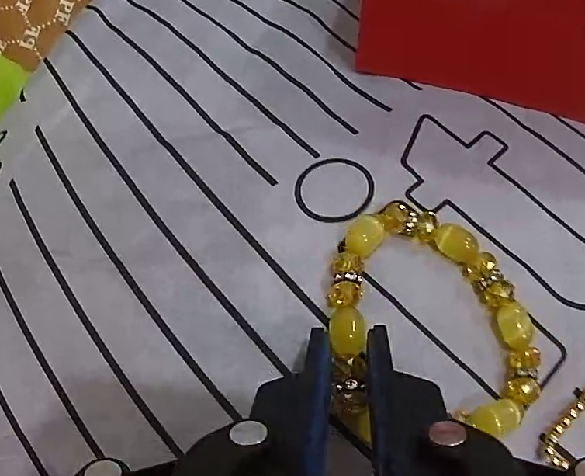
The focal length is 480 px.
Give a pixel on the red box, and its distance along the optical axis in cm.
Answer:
[564, 53], 15.0 cm

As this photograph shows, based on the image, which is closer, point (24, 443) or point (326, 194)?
point (24, 443)

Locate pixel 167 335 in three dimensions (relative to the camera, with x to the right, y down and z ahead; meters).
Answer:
(-0.036, 0.028, 0.131)

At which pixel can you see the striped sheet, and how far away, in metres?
[113,256], 0.144 metres

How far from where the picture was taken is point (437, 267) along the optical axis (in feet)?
0.47

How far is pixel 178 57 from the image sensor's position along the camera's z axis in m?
0.19

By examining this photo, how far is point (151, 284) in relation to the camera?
140mm

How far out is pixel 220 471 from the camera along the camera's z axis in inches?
2.76

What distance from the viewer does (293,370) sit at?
12.7 cm

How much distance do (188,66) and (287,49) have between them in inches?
1.71

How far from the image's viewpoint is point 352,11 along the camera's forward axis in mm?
211

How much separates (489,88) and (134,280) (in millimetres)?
152

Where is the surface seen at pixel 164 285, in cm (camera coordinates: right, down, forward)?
(-3.9, 1.4, 13.9)

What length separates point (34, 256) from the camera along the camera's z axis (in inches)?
5.65

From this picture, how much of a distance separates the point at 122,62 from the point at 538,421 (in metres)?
0.21

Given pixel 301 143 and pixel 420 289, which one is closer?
pixel 420 289

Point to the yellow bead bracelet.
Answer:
(429,318)

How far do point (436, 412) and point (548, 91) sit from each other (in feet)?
0.48

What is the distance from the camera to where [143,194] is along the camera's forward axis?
0.16 meters

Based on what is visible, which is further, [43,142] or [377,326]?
[43,142]
